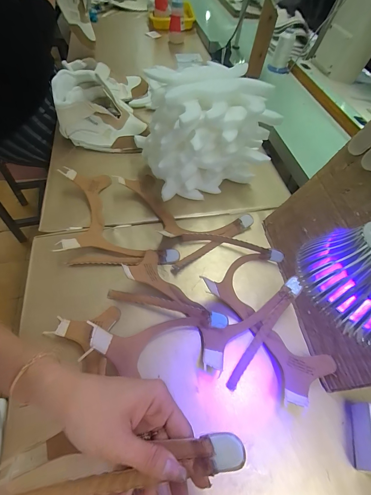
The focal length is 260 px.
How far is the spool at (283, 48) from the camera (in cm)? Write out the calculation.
Opposite edges: (288, 28), (277, 73)
Actual size ≈ 15.1 cm
Size in pixels = √((288 − 277)² + (73 − 28)²) = 46 px
Depth = focal length × actual size ÷ size in pixels = 260 × 15.1 ÷ 46 = 85.3 cm
